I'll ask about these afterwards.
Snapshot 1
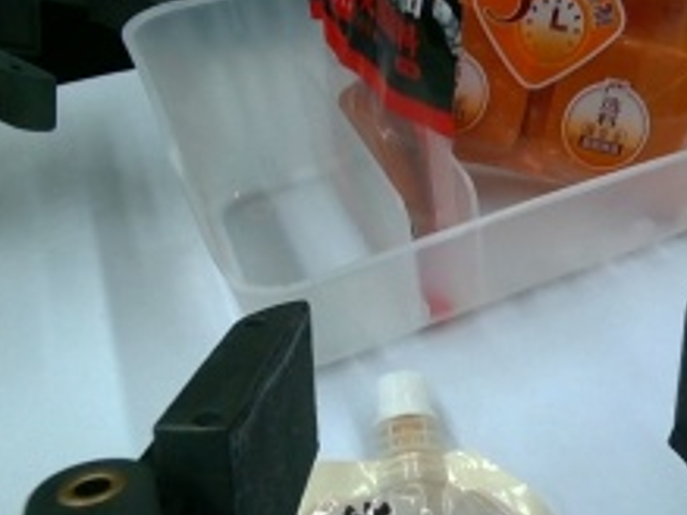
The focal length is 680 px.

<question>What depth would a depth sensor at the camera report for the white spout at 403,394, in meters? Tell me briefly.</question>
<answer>About 0.212 meters.</answer>
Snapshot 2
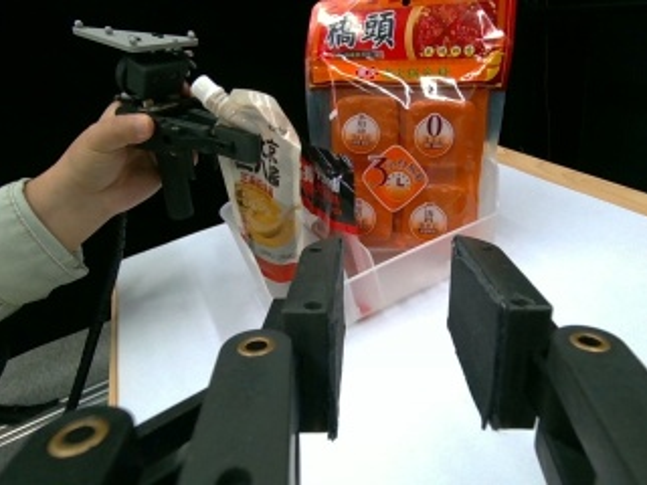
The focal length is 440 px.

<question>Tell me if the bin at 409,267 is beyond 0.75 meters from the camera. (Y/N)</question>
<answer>N</answer>
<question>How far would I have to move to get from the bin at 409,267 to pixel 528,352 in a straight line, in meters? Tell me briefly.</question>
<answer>Approximately 0.296 meters.</answer>
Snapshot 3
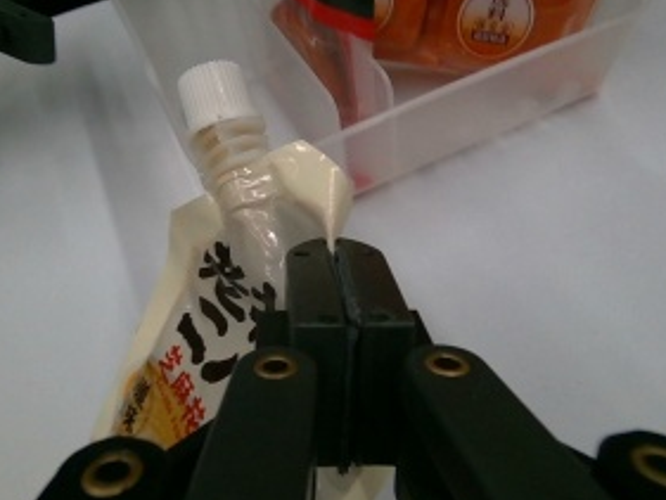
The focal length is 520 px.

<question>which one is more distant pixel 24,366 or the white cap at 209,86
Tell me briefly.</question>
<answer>Pixel 24,366, it's more distant.</answer>
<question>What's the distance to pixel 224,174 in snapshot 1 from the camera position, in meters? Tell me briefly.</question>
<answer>Around 0.336 meters.</answer>
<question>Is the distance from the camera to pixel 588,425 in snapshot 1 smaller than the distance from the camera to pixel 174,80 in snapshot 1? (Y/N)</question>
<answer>Y</answer>
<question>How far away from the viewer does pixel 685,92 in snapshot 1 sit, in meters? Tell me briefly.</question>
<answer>Its depth is about 0.261 meters.</answer>
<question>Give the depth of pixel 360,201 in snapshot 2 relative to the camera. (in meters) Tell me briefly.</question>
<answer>Roughly 0.421 meters from the viewpoint.</answer>
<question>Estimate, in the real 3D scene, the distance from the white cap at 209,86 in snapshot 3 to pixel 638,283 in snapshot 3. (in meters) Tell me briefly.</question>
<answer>Around 0.184 meters.</answer>
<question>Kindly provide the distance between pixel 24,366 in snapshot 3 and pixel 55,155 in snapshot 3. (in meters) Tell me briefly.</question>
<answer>About 0.138 meters.</answer>
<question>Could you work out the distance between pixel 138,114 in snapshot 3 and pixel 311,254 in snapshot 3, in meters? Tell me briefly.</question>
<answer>Roughly 0.244 meters.</answer>
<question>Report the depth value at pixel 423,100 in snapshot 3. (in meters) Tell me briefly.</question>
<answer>0.214 meters.</answer>
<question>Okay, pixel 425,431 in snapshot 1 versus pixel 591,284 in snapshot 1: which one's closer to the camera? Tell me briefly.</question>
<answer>Pixel 425,431 in snapshot 1 is nearer.</answer>
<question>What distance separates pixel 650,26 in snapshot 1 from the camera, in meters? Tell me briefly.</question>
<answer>Estimated at 0.255 meters.</answer>
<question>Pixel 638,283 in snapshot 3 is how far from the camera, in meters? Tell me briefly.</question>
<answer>0.218 meters or so.</answer>
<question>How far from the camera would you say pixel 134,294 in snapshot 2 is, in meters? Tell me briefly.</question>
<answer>Around 0.499 meters.</answer>
